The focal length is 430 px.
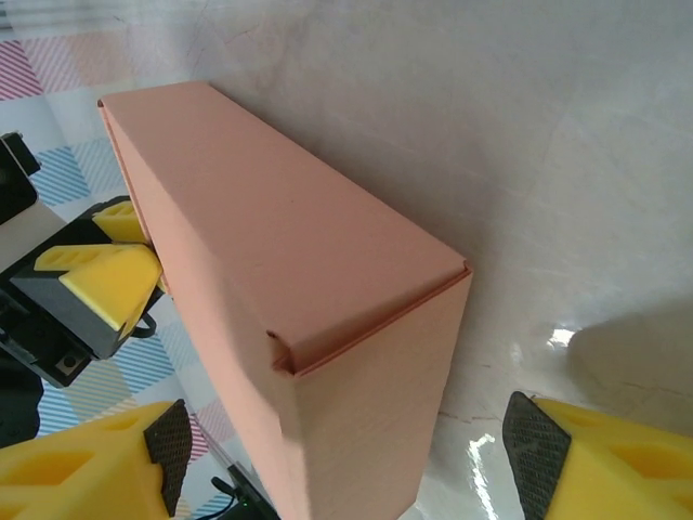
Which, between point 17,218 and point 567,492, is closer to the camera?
point 567,492

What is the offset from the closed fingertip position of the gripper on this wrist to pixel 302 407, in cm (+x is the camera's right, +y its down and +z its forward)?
(-0.9, -0.9, -1.6)

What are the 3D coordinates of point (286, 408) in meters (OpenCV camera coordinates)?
(-0.010, 0.027, 0.079)

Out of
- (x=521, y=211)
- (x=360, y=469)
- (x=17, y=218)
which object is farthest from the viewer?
(x=17, y=218)

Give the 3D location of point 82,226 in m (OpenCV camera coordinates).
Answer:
(-0.146, -0.020, 0.239)

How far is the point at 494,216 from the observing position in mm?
92

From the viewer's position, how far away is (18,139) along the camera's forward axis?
0.23m

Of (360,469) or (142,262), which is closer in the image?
(360,469)

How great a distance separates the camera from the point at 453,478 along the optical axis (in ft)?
0.49

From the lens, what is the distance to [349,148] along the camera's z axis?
4.78 inches

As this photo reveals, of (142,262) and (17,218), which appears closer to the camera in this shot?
(142,262)

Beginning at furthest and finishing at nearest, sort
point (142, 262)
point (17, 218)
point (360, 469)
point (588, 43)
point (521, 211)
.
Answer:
point (17, 218) → point (142, 262) → point (360, 469) → point (521, 211) → point (588, 43)

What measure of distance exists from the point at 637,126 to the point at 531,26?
0.02 m

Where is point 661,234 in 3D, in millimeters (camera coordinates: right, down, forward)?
(52, -4, 68)

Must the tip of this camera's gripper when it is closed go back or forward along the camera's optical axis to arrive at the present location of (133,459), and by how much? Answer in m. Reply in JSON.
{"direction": "back", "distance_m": 0.022}

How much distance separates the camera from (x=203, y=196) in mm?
103

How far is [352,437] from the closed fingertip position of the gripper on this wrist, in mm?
5

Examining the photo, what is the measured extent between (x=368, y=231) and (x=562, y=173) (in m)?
0.04

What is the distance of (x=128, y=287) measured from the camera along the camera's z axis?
195 mm

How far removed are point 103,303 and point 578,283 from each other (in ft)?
0.62

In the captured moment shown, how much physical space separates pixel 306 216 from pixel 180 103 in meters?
0.09

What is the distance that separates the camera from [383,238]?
8.8 cm

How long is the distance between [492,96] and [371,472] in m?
0.10

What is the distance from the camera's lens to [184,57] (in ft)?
0.61

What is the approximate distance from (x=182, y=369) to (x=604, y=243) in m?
0.68

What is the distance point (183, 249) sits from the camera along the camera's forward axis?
0.12 m

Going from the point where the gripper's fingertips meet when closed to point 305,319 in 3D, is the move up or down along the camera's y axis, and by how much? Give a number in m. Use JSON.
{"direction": "up", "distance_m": 0.025}
